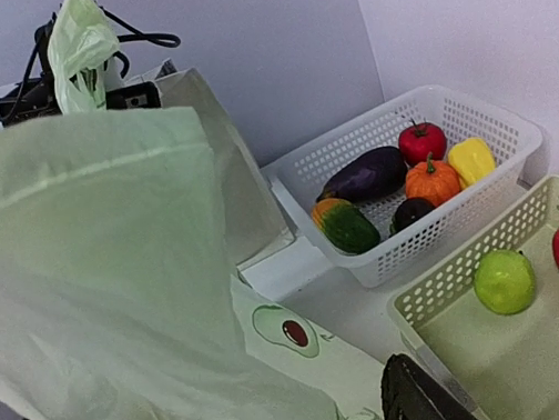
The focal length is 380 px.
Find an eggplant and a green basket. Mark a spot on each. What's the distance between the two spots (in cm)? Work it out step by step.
Eggplant: pixel (374, 176), depth ≈ 54.6 cm
Green basket: pixel (522, 370), depth ≈ 29.2 cm
Difference across the image ≈ 22.8 cm
Depth difference = 54.6 - 29.2 = 25.4 cm
Distance = √(difference across the image² + depth difference²) = √(22.8² + 25.4²) = 34.1 cm
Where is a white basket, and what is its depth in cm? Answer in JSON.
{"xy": [297, 176], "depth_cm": 59.9}
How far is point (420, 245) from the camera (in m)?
0.430
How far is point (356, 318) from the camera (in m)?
0.441
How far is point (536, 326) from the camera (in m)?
0.320
